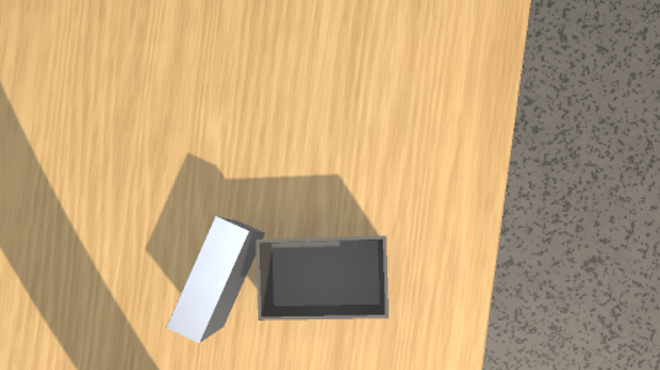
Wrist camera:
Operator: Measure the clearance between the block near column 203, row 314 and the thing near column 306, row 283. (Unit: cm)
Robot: 0.6cm
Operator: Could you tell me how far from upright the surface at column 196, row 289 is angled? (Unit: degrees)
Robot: 90 degrees
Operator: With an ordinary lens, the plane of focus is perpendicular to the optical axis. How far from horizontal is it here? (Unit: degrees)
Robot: 6 degrees
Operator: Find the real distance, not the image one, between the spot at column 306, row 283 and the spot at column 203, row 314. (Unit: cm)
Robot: 11.0cm
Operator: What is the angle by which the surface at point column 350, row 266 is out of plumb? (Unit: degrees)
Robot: 90 degrees
